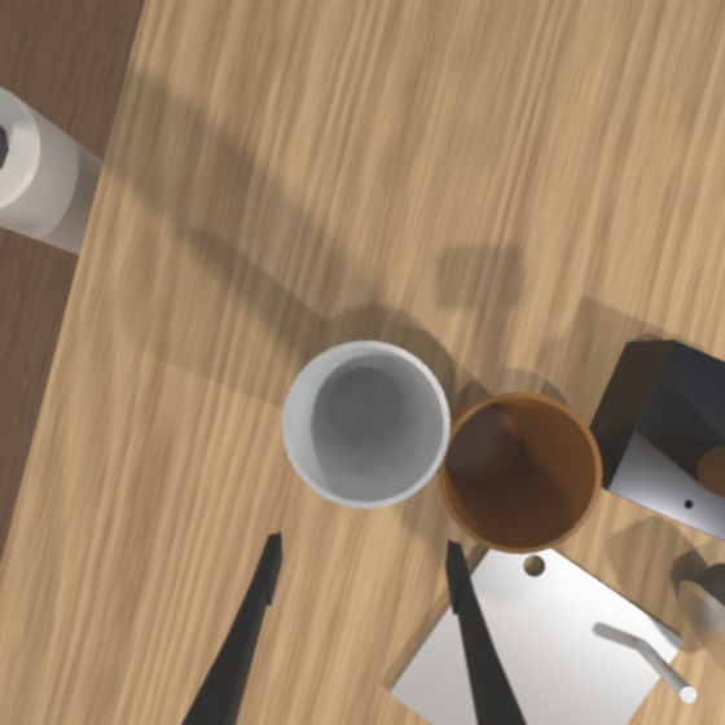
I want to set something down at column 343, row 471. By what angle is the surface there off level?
84 degrees

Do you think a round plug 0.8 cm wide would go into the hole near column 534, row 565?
Yep

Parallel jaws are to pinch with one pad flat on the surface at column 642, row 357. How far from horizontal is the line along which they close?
0 degrees

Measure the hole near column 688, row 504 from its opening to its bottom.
0.5 cm

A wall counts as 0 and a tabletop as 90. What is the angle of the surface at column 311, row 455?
6 degrees

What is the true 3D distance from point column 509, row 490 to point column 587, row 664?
14.1 cm

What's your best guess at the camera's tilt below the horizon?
89 degrees

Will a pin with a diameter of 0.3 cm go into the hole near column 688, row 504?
Yep

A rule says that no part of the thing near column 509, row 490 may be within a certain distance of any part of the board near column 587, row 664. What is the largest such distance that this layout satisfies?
2.4 cm

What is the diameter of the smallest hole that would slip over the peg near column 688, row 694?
1.0 cm

